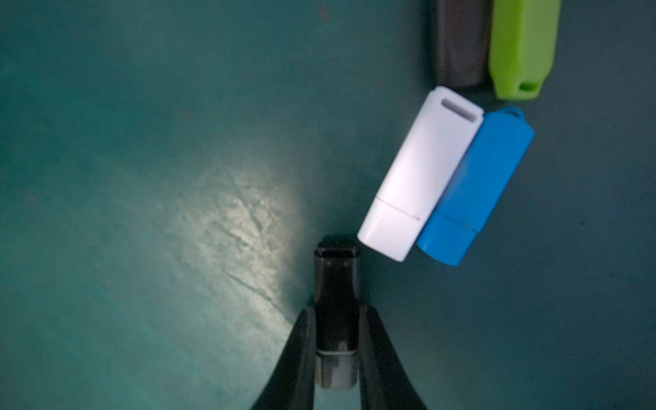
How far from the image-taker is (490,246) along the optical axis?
91 millimetres

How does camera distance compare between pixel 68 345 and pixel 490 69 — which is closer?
pixel 490 69

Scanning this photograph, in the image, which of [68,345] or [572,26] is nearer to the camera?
[572,26]

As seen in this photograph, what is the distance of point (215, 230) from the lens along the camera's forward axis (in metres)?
0.09

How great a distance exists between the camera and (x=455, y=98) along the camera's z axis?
7.4cm

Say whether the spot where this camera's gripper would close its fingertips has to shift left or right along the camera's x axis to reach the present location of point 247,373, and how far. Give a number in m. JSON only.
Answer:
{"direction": "left", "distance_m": 0.036}

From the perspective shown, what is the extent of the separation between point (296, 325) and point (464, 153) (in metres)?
0.08

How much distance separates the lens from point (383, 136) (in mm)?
84

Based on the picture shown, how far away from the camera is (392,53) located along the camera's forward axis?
7.9cm

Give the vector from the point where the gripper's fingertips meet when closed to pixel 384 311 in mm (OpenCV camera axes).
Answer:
(23, -6, 1)

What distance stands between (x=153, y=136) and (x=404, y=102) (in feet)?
0.30

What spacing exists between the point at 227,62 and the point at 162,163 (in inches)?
1.66

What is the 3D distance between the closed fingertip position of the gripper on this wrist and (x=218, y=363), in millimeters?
52

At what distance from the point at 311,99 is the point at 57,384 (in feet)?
0.53

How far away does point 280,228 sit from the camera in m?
0.09

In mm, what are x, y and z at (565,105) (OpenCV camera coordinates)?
(85, -30, 81)

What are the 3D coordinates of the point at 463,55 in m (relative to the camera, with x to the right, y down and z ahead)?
(0.044, -0.042, 0.074)

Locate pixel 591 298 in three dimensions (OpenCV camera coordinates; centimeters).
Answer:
(10.9, 3.9, 9.4)

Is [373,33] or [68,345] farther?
[68,345]

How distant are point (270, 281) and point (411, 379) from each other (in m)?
0.07

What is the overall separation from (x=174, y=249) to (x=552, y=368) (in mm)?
167

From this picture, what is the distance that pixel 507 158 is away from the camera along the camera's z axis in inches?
2.99

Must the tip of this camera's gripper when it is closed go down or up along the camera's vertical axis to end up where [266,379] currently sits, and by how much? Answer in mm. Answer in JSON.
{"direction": "down", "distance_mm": 25}

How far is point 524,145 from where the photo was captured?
0.08 meters

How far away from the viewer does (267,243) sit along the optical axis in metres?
0.09
